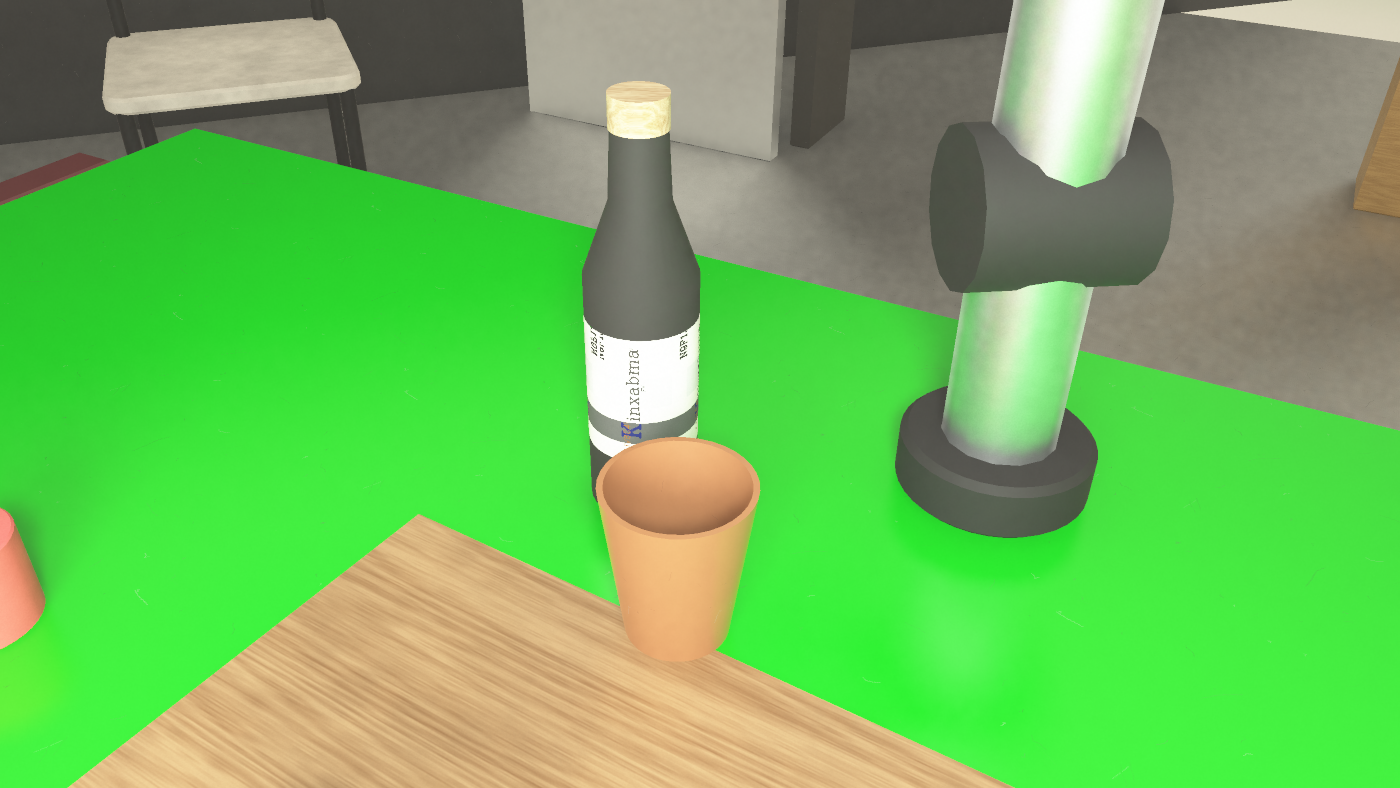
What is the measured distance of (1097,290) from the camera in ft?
7.93

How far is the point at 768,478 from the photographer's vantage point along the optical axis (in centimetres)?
66.1

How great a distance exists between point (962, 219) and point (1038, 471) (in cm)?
15.0

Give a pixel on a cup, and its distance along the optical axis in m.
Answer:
(677, 571), 0.498 m

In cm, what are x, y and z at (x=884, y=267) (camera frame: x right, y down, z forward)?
(40.3, -27.6, 249.0)

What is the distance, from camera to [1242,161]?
303.1 centimetres

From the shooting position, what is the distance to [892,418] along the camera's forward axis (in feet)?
2.34

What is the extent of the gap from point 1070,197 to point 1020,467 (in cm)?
15.9

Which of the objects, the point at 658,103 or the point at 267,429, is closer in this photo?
the point at 658,103

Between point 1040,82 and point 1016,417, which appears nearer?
point 1040,82

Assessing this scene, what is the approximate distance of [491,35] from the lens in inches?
130.89

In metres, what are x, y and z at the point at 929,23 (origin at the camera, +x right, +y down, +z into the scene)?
(0.777, -1.254, 3.858)

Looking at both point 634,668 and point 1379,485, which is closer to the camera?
point 634,668

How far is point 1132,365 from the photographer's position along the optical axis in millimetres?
770

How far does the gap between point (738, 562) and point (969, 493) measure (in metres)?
0.16

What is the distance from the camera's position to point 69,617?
0.56 metres

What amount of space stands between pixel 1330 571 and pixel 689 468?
34.7cm

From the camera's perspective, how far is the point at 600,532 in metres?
0.62
